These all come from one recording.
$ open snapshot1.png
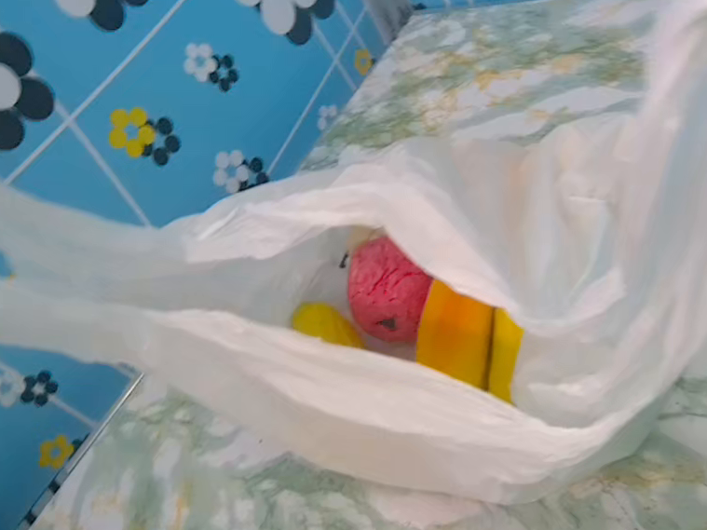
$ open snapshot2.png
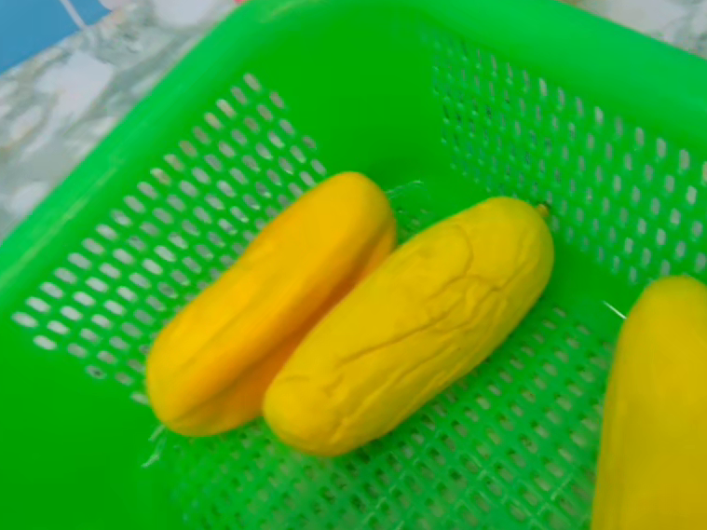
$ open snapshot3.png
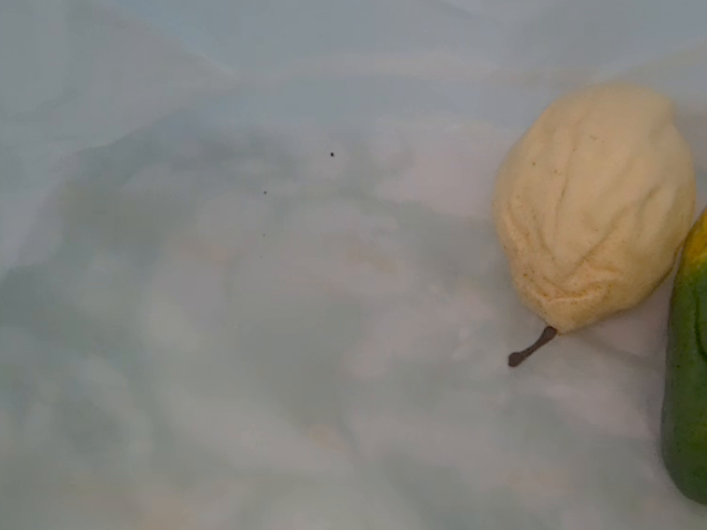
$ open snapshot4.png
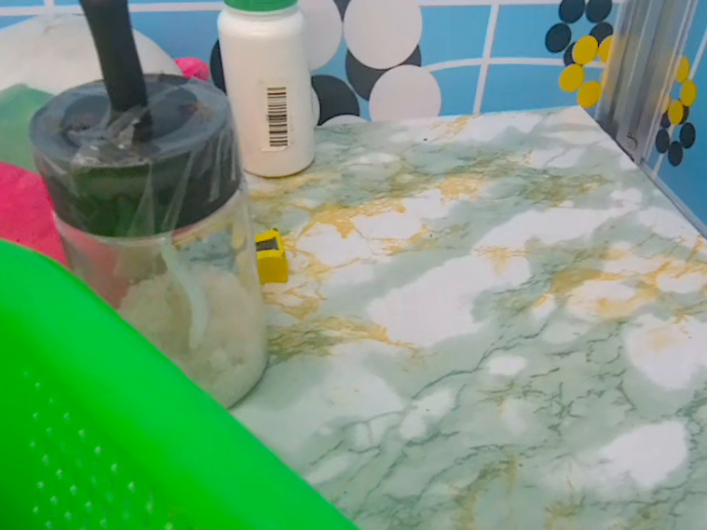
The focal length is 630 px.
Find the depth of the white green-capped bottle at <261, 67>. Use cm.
34.1 cm
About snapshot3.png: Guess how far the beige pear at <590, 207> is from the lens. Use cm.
20.3 cm
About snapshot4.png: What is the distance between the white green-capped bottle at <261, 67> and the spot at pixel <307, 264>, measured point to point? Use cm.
10.3 cm
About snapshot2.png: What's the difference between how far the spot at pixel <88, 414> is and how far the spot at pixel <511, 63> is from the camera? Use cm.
7.1 cm
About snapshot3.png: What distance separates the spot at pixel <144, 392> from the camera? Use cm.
23.1 cm
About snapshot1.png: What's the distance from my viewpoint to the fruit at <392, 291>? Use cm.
42.7 cm
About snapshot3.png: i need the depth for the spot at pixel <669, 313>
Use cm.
23.3 cm
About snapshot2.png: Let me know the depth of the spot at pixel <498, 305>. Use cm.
21.6 cm
